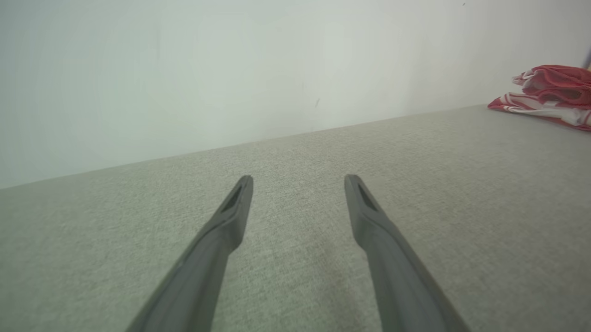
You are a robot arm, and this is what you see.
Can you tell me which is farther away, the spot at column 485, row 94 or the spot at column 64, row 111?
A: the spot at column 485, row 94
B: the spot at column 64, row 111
A

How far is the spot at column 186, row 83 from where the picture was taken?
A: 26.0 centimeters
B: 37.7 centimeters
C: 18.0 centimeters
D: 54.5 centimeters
B

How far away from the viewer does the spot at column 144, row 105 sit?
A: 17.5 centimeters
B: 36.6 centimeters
B

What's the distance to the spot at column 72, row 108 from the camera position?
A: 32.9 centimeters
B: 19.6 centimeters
A

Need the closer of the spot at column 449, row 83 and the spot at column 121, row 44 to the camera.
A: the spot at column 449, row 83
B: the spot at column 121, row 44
B

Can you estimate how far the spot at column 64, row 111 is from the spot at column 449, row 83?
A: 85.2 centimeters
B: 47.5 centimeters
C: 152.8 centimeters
A

